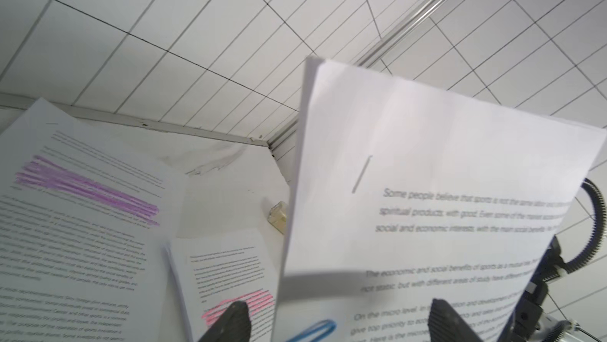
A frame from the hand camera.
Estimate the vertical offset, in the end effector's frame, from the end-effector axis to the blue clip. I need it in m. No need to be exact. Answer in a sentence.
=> That's 0.01 m down, gripper frame.
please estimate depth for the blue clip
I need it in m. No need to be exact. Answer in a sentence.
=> I'd estimate 0.10 m.
